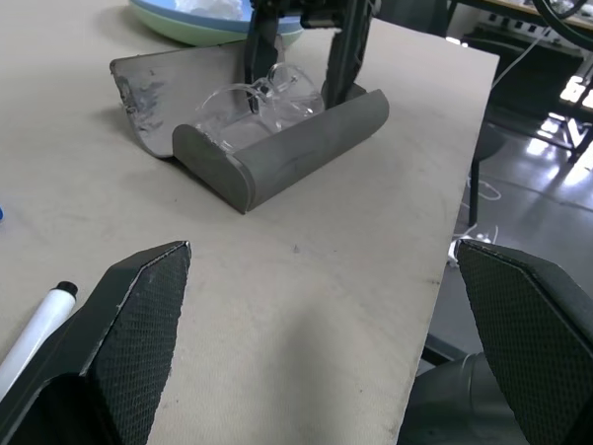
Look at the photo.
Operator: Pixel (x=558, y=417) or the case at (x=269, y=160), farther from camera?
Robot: the case at (x=269, y=160)
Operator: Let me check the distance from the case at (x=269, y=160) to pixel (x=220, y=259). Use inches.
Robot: 2.3 inches
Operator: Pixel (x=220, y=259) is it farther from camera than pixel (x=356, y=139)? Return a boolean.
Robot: false
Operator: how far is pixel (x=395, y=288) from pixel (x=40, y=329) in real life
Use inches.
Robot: 5.3 inches
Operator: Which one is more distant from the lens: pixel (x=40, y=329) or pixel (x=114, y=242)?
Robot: pixel (x=114, y=242)
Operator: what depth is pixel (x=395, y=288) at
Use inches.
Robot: 6.8 inches
